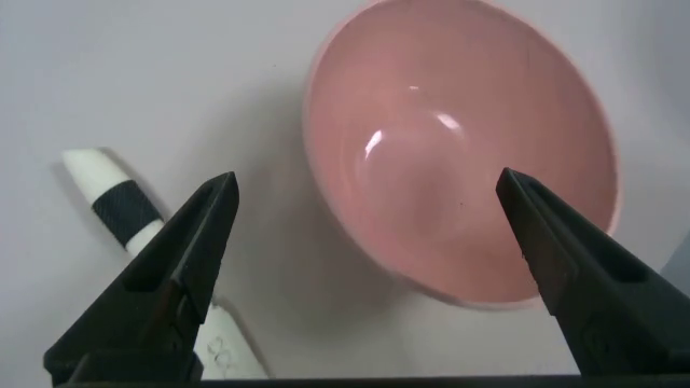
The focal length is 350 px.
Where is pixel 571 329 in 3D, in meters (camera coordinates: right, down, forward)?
(0.056, 0.032, 0.085)

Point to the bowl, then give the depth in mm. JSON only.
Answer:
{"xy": [464, 151], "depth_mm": 224}

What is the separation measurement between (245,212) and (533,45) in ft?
0.57

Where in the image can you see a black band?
(122,202)

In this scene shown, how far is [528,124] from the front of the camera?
0.20 m

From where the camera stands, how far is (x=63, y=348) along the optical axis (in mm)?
63

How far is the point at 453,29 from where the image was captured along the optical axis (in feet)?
0.59

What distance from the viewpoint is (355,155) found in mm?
200

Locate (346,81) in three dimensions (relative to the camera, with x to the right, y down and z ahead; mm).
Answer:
(2, -59, 179)

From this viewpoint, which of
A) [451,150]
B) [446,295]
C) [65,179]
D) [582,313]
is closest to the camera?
[582,313]

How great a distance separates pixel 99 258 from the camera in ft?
0.53

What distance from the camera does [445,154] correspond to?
0.723ft

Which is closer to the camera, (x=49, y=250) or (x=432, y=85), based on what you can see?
(x=49, y=250)

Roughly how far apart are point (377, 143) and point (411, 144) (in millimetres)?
22

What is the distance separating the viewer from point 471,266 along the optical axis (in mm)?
171

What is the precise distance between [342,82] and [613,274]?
0.453ft

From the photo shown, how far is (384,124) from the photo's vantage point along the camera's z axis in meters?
0.21

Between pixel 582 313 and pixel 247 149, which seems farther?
pixel 247 149

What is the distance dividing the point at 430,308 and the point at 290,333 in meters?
0.07
